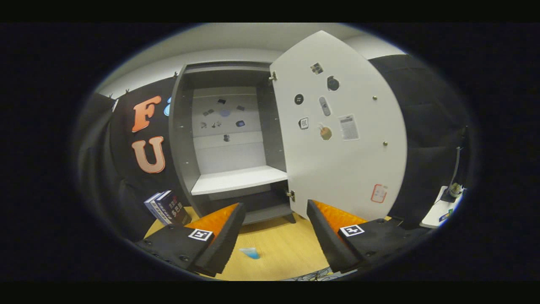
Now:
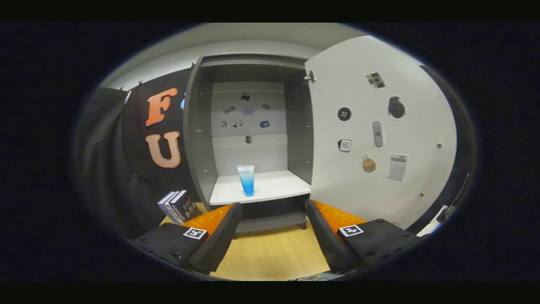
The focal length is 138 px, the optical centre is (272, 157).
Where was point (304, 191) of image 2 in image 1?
[280, 177]
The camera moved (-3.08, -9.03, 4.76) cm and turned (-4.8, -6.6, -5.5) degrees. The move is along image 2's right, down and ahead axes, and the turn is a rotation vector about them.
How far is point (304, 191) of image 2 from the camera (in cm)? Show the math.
Same point in image 1: (280, 177)
Lens distortion: too large to triangulate
Depth: about 46.1 cm
